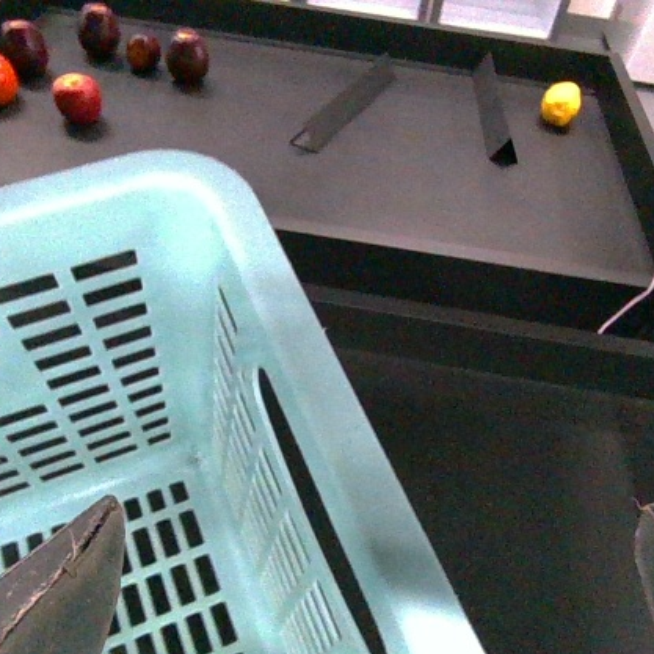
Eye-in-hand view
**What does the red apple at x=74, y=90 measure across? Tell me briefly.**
2.5 inches, roughly.

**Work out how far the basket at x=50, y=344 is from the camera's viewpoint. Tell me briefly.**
Close to 10.2 inches.

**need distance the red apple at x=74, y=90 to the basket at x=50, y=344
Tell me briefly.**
~30.5 inches

